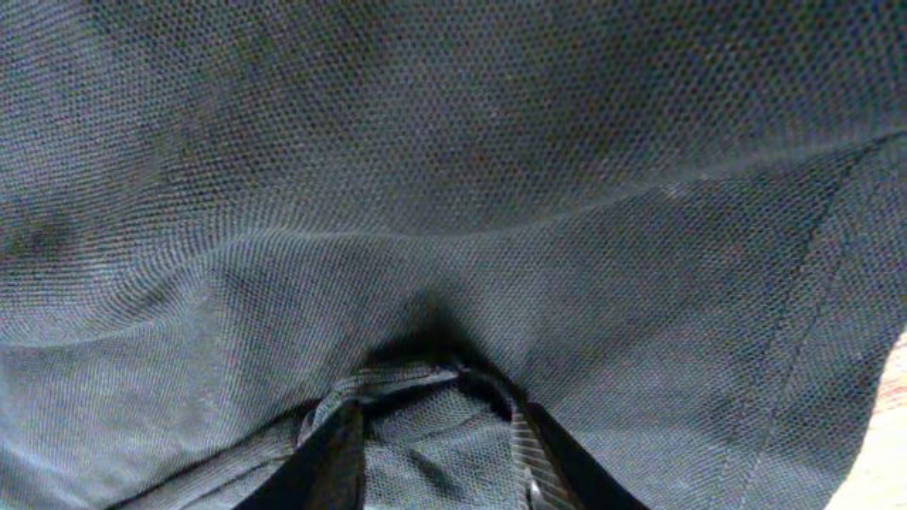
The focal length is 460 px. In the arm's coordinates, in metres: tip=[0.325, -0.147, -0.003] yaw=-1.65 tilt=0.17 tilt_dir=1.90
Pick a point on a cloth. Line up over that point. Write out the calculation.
Cloth: pixel (590, 177)
Going straight down, the gripper lands at: (454, 391)
Offset right in the picture: about 0.023 m
Offset up in the picture: about 0.051 m
Picture right, in the arm's axes = (cos(yaw), sin(yaw)) = (cos(-1.65), sin(-1.65)) = (-0.079, -0.997)
Picture up, in the arm's axes = (-sin(yaw), cos(yaw)) = (0.997, -0.079)
Move = offset right * picture right + offset up * picture up = 0.023 * (-0.079, -0.997) + 0.051 * (0.997, -0.079) = (0.049, -0.027) m
Goal = tip + move = (0.325, -0.147) + (0.049, -0.027) = (0.374, -0.174) m
Length of the move = sqrt(0.049^2 + (-0.027)^2) = 0.056 m
Lined up already (within 0.02 m)? 0.056 >= 0.02, so no
